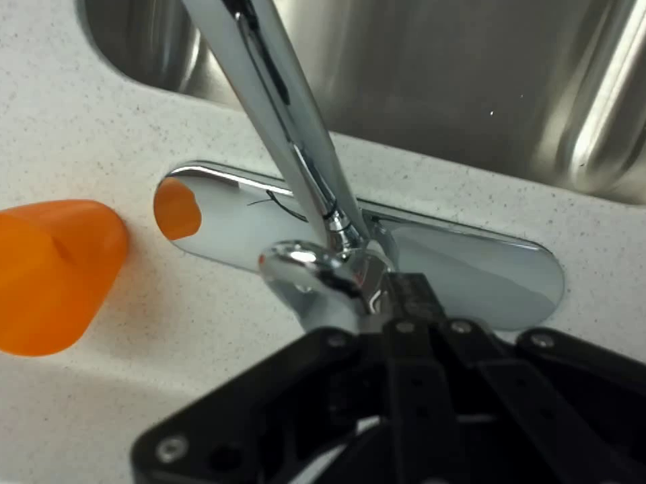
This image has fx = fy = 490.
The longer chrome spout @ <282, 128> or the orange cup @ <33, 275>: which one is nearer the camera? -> longer chrome spout
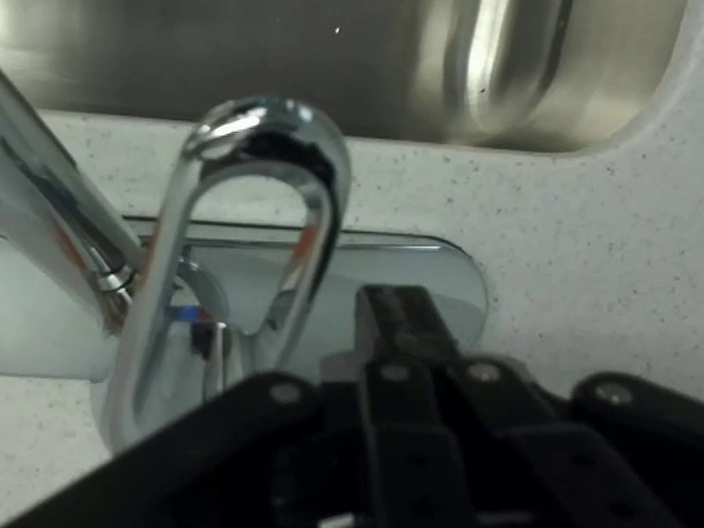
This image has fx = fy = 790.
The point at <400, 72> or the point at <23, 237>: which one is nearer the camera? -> point at <23, 237>
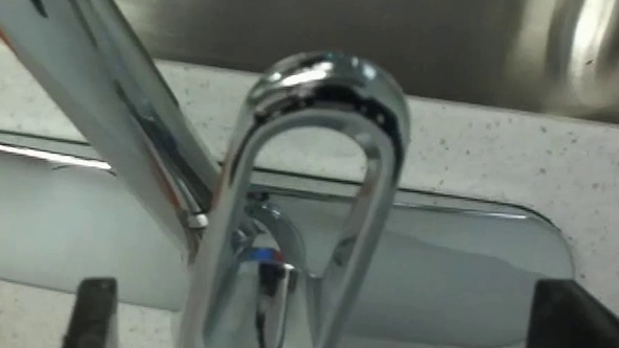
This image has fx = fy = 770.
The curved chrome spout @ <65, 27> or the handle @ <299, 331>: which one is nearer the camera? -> curved chrome spout
